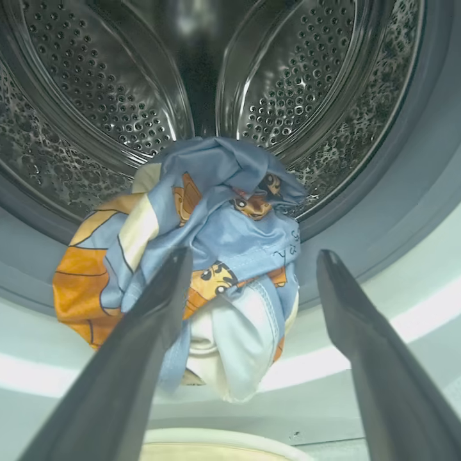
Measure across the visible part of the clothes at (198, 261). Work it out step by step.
Real size: about 16.7 cm
Opposite edges: (105, 203), (293, 320)
Size in pixels = sqrt((293 - 105)^2 + (320 - 203)^2) = 221 px
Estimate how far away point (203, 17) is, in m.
0.402
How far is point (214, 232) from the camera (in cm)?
23.1
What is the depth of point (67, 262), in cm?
21.9
